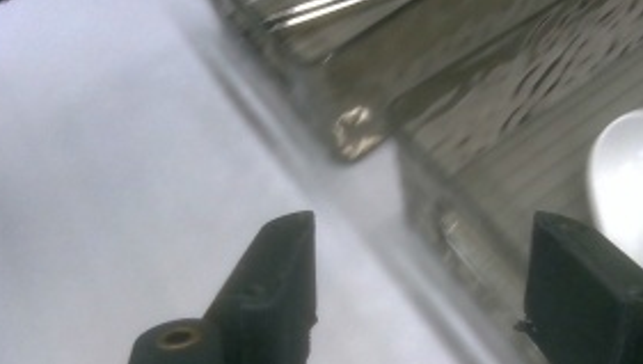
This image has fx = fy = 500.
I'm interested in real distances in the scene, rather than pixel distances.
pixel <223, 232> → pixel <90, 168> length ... 10 cm
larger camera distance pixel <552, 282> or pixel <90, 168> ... pixel <90, 168>
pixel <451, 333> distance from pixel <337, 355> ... 5 cm
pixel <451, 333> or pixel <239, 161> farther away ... pixel <239, 161>
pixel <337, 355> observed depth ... 21 cm
